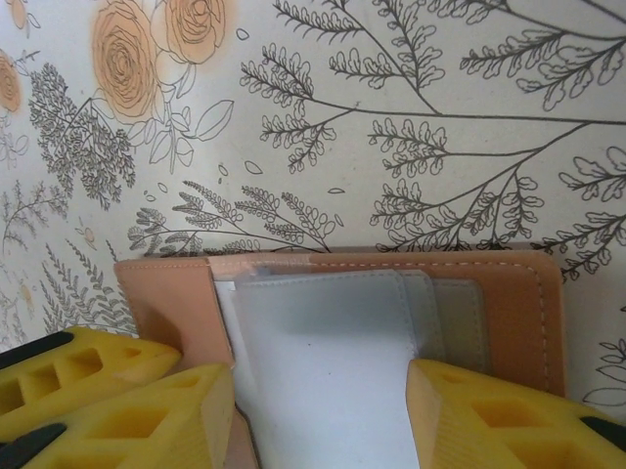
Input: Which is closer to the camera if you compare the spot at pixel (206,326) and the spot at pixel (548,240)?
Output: The spot at pixel (548,240) is closest.
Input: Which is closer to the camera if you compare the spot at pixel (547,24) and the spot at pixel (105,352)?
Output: The spot at pixel (547,24) is closest.
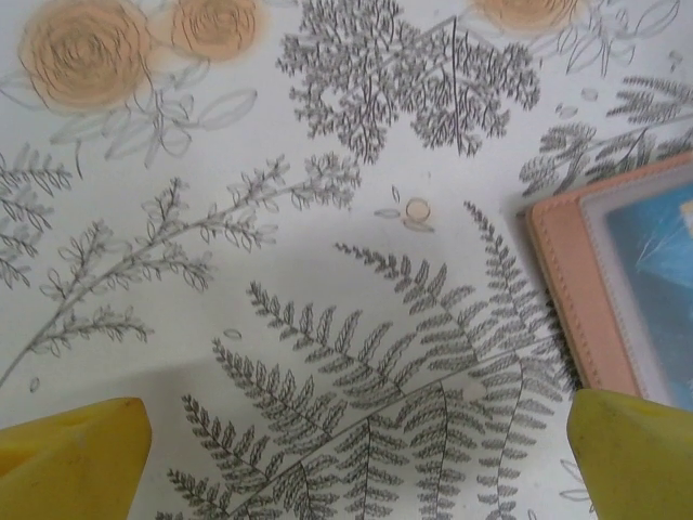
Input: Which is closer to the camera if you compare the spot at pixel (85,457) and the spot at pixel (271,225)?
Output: The spot at pixel (85,457) is closest.
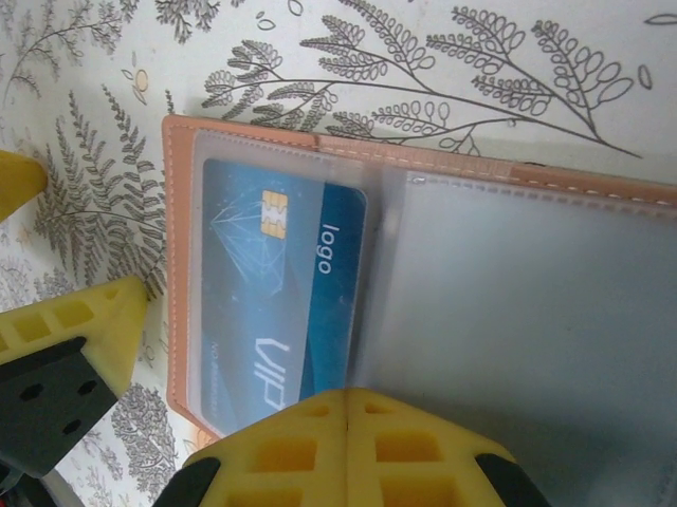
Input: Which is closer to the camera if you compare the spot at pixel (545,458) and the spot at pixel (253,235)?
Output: The spot at pixel (545,458) is closest.
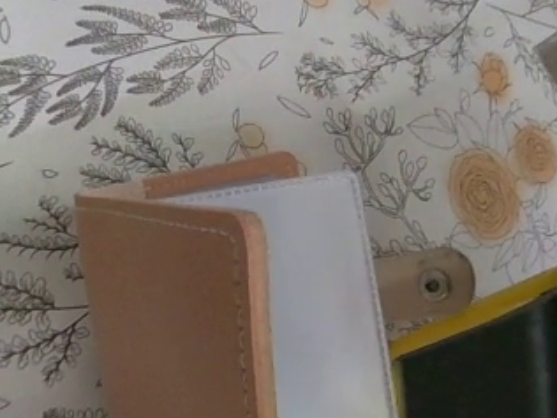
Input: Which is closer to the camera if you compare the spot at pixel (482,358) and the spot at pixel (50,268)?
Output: The spot at pixel (482,358) is closest.
